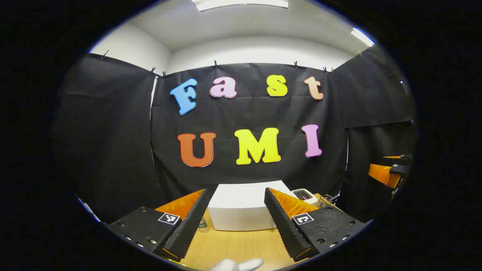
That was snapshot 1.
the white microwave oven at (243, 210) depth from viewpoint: 0.41m
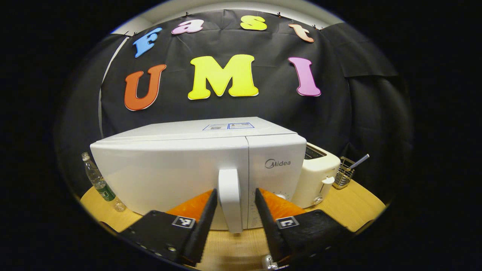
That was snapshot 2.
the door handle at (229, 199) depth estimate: 0.10m
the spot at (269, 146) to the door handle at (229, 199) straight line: 0.07m
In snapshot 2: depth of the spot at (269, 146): 0.12m
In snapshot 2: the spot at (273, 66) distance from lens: 0.51m
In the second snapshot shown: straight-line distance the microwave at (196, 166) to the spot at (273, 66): 0.65m
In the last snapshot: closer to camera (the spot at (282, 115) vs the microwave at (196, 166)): The microwave at (196, 166)
